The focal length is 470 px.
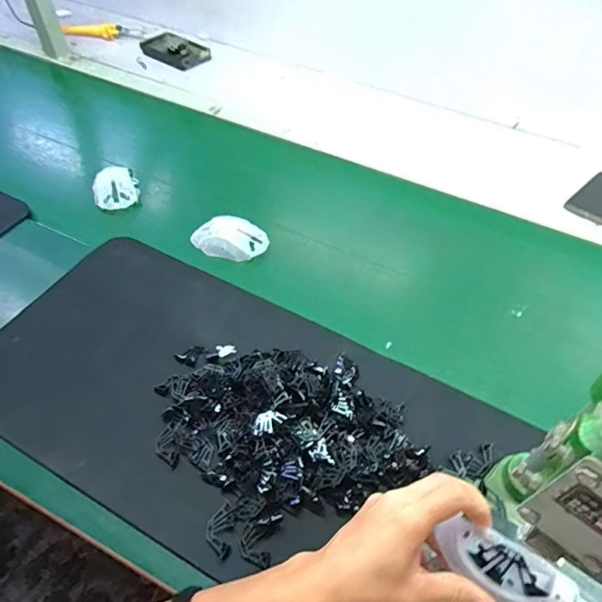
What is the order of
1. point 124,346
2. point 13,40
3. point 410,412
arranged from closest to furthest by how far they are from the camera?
point 410,412
point 124,346
point 13,40

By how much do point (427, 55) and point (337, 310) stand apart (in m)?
1.311

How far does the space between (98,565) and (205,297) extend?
609mm

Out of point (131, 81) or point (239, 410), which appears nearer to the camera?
point (239, 410)

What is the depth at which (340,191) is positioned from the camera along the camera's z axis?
883mm

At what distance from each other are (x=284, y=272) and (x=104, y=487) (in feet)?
1.158

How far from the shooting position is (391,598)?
1.027 feet

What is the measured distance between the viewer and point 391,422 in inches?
20.40

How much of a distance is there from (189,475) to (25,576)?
2.122ft

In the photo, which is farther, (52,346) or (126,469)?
(52,346)

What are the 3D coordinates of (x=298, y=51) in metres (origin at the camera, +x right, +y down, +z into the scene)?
(-0.007, -0.842, 1.585)

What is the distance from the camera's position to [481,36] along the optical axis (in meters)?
1.249

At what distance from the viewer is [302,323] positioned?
633 millimetres

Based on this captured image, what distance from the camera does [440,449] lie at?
1.648ft

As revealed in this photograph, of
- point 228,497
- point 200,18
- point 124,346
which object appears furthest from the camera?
point 200,18

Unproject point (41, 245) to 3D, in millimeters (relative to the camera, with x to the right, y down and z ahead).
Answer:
(-354, -76, 653)

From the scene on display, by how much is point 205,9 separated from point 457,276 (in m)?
1.092

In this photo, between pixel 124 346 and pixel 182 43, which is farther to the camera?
pixel 182 43

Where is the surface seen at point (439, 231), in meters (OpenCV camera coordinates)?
(0.236, -0.118, 0.789)

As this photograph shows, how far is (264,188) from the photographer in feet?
3.258

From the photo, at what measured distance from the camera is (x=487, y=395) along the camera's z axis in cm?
55.6

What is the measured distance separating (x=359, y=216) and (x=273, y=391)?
0.458 m

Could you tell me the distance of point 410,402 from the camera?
0.540m
